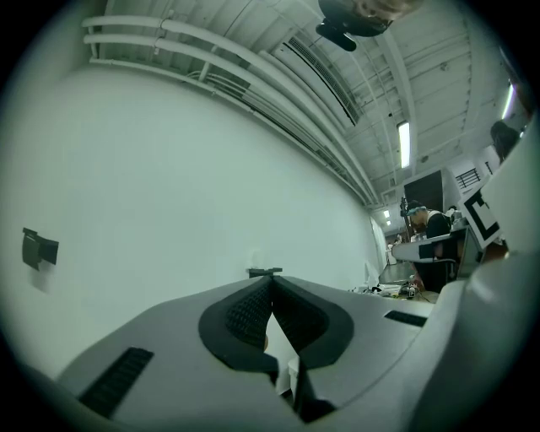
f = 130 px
Q: Which has more distance from the camera: point (374, 235) or point (307, 119)? Return JSON.
A: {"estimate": "point (374, 235)"}
Q: I want to know how far point (270, 153) is from the camera. Measure in meters. Return JSON.
A: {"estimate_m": 1.29}
Q: Could you work out the distance between point (270, 153) and point (374, 235)? Measure in meters. Return JSON.
A: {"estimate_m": 5.11}
Q: Can you tell how far point (228, 269) is from the camera? Measure in meters. Return JSON.
A: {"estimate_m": 0.68}
